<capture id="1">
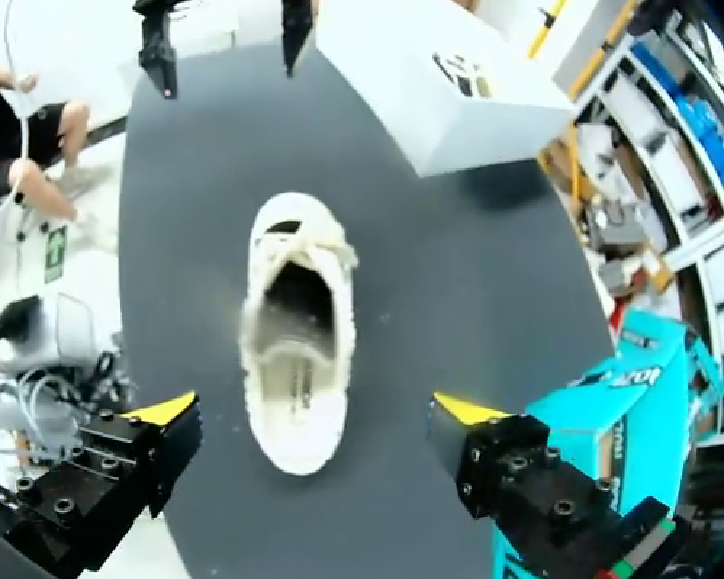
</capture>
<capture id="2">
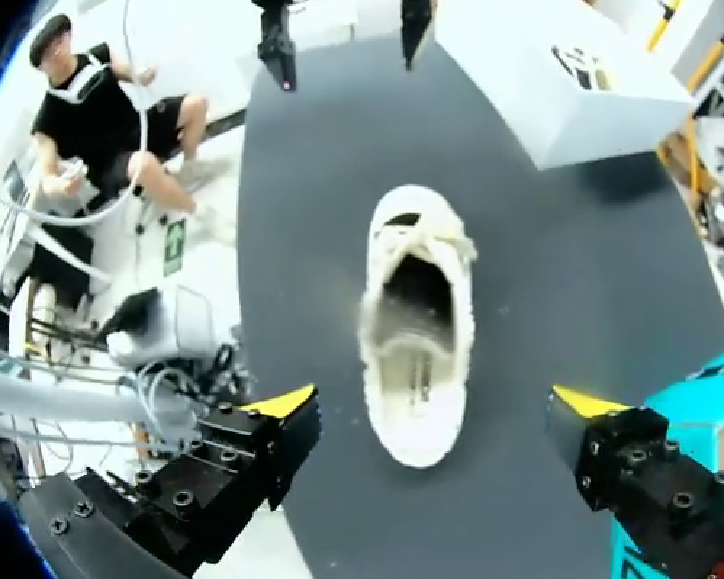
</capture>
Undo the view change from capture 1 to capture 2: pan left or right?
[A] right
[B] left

A

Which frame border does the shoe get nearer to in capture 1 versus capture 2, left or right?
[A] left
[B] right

A

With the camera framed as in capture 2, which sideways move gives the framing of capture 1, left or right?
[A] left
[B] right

B

